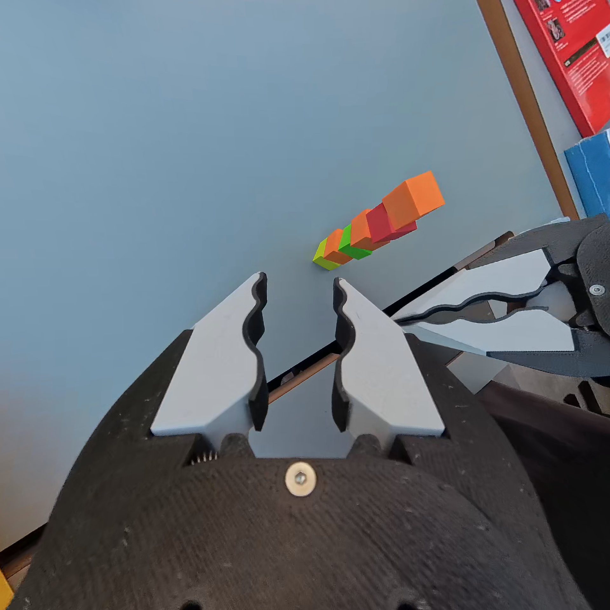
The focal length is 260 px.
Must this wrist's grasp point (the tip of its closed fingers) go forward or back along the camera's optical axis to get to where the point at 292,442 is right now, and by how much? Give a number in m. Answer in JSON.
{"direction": "forward", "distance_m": 0.125}

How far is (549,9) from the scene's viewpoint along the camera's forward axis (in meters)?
0.47

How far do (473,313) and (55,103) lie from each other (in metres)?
0.54

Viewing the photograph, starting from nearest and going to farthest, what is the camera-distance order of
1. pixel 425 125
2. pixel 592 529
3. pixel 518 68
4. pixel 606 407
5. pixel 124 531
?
pixel 124 531
pixel 592 529
pixel 425 125
pixel 518 68
pixel 606 407

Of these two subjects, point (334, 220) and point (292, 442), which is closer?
point (292, 442)

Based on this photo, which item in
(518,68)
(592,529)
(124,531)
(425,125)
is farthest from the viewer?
(518,68)

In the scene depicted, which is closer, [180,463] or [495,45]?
[180,463]

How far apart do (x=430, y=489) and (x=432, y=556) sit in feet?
0.03

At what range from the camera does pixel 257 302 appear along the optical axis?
0.363ft

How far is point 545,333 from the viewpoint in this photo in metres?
0.15

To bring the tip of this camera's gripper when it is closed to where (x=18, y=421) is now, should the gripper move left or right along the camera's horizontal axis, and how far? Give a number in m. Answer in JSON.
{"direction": "left", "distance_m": 0.230}

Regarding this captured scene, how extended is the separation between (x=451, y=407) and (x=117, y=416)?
87 mm

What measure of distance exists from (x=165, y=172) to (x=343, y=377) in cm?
28.4

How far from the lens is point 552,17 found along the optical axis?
18.44 inches

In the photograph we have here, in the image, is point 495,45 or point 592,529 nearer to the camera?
point 592,529

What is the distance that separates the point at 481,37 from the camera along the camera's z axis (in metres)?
0.44

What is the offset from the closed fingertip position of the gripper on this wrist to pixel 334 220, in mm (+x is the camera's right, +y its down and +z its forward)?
(37, -91, 166)

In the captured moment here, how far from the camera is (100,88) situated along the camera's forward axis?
24.5 centimetres

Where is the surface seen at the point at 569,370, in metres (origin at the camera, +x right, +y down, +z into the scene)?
(0.147, 0.037, 0.142)

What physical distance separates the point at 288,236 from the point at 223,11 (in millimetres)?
266

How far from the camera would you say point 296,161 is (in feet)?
1.01

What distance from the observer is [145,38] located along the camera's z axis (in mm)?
262

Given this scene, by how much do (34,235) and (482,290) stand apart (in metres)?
0.35

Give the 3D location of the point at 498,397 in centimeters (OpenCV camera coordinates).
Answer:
(26.5, 12.7, 35.2)

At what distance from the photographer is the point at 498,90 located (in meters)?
0.45

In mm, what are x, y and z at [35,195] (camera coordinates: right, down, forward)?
(-233, -94, 221)

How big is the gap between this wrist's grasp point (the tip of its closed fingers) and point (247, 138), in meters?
0.23
